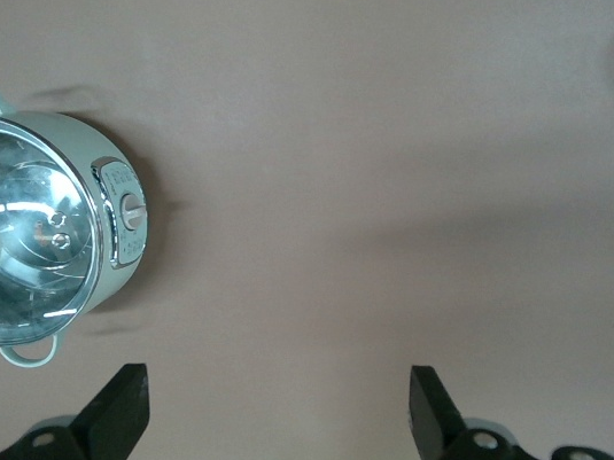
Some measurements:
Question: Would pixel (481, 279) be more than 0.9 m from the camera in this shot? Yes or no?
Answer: no

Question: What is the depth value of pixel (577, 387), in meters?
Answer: 0.604 m

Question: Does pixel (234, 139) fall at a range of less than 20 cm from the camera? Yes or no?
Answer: no

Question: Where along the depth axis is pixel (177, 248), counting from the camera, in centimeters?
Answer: 58.3 cm

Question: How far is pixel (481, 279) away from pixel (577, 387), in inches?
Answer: 8.2 in

